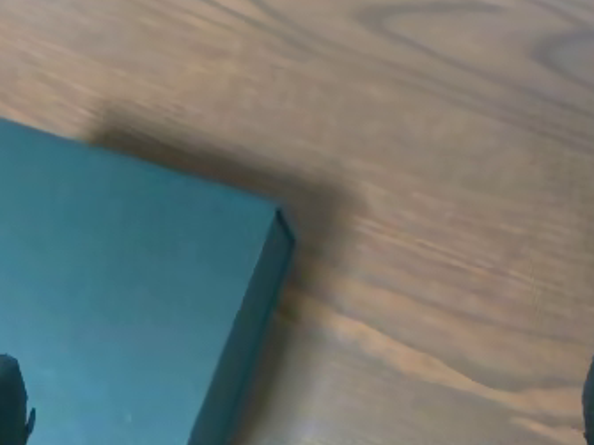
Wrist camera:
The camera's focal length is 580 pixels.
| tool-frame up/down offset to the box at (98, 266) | 10.5cm down |
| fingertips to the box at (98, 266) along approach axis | 20.4cm |
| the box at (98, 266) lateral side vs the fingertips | left |
